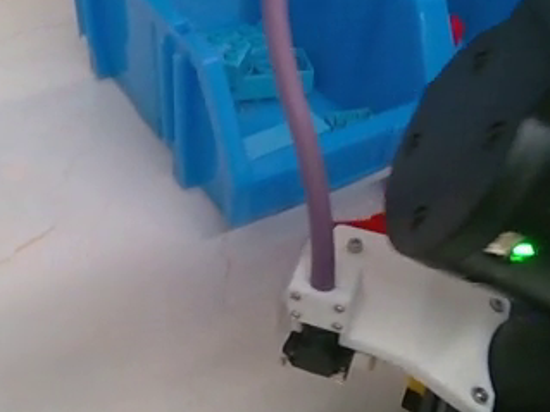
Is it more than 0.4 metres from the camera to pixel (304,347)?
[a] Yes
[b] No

[b] No

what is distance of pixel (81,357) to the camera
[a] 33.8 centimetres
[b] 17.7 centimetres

[a] 33.8 centimetres

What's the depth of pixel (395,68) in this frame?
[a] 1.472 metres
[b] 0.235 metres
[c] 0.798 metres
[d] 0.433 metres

[d] 0.433 metres

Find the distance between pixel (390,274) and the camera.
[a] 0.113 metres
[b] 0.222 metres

[b] 0.222 metres

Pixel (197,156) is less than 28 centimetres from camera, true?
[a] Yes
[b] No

[b] No

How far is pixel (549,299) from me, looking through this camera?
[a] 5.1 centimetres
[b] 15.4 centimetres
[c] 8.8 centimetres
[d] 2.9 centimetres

[b] 15.4 centimetres

